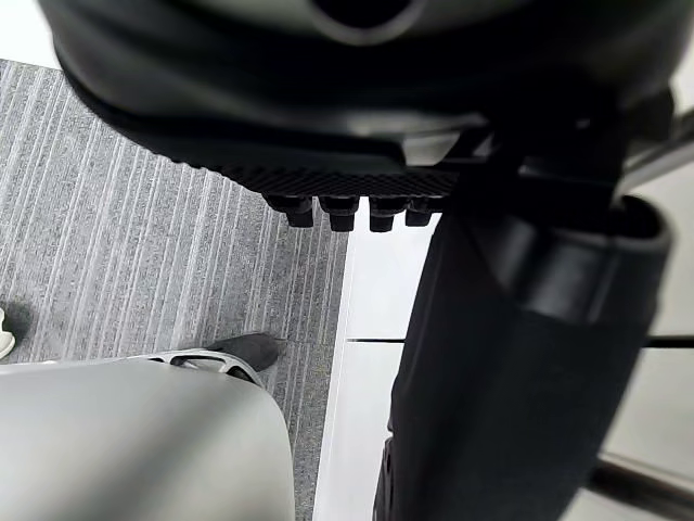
Comparing how far the spot at (x=235, y=434) and the spot at (x=167, y=223) are from the camera, the nearer is the spot at (x=235, y=434).
Comparing how far the spot at (x=10, y=100) and the spot at (x=16, y=469) are from the camera, the nearer is the spot at (x=16, y=469).
From where the picture was taken, the spot at (x=18, y=280) is about 20.2 inches away.
The distance from the camera to the spot at (x=245, y=297) is 23.2 inches.
Relative to the camera, the spot at (x=115, y=312) sits at a depth of 21.2 inches.
